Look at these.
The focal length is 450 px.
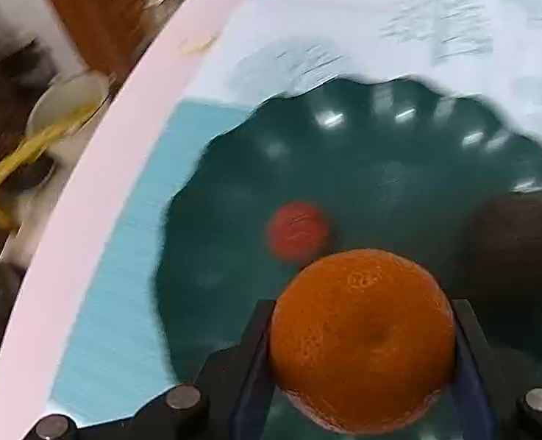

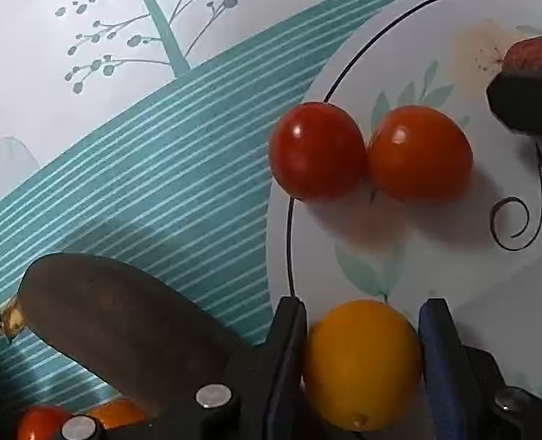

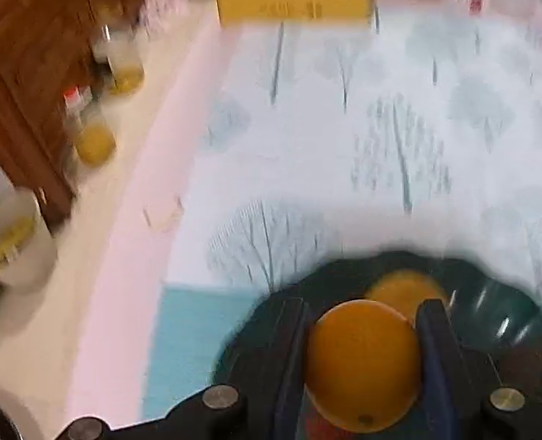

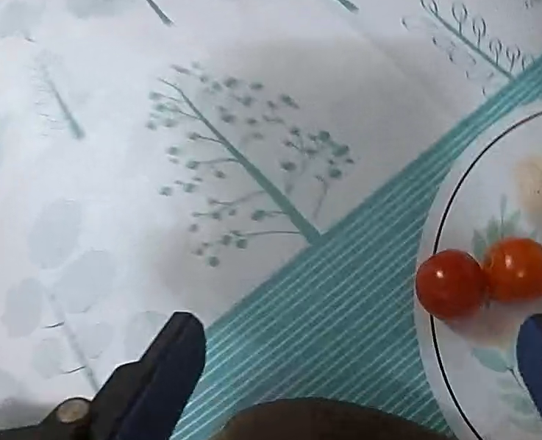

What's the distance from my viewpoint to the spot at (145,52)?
~248 mm
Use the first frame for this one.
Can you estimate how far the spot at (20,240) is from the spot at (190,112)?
~1138 mm
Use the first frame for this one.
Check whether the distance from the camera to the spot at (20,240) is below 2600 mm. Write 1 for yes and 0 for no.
1
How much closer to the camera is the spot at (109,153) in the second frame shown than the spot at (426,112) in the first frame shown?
107 mm
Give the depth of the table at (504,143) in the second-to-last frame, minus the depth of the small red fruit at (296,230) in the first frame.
131 mm
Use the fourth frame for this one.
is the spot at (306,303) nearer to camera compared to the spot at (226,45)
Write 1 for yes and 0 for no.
1
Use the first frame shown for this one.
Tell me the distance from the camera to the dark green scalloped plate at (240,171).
~265 mm
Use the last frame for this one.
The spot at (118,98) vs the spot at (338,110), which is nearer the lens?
the spot at (338,110)
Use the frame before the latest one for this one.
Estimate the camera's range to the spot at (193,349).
~288 mm
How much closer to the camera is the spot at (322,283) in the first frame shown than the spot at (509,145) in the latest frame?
85 mm
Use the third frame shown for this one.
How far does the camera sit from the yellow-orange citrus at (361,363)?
~97 mm
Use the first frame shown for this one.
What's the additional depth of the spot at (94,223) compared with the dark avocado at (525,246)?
~114 mm
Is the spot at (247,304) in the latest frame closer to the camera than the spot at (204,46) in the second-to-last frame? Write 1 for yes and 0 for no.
1
